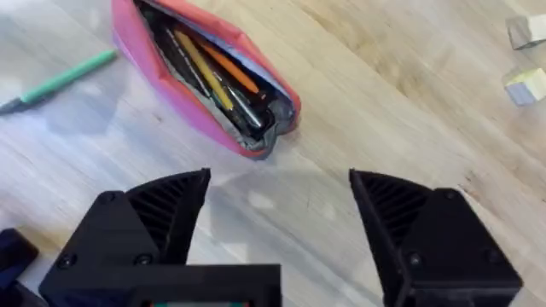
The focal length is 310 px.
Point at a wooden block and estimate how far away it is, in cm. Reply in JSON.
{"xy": [525, 26], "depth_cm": 38.1}
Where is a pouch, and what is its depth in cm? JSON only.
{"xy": [135, 39], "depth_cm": 29.3}
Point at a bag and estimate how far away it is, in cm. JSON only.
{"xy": [190, 94], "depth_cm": 28.8}
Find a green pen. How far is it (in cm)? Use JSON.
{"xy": [23, 102], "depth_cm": 35.0}
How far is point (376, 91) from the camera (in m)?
0.39
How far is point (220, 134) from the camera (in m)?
0.29
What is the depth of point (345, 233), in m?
0.38
